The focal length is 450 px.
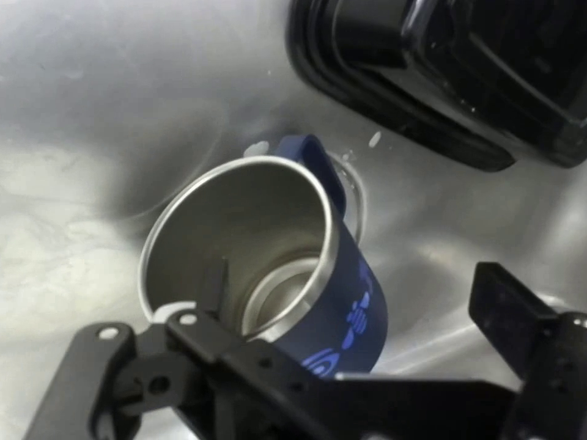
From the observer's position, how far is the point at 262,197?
206 millimetres

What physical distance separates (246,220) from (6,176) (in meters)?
0.101

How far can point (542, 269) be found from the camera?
1.316 ft

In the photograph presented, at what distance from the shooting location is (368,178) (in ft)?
0.876

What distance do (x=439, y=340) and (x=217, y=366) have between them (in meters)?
0.313

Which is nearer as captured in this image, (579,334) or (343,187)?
(579,334)

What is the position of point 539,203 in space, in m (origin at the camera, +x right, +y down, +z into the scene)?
(0.192, -0.013, 0.362)

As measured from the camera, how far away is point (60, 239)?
0.627ft

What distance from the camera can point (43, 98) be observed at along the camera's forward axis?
0.519 ft

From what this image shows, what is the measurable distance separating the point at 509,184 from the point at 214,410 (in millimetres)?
306

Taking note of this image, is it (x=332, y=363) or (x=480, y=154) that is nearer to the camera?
(x=332, y=363)

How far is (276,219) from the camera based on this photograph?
0.213 m

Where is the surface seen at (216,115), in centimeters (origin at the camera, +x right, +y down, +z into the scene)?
(-3.4, -4.6, 19.7)

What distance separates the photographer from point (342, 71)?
0.674ft

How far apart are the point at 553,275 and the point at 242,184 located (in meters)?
0.325

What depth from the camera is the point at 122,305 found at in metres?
0.223

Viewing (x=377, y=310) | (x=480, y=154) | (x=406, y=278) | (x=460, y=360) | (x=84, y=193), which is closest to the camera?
(x=84, y=193)

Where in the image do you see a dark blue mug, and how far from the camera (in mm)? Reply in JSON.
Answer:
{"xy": [258, 201], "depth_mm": 208}
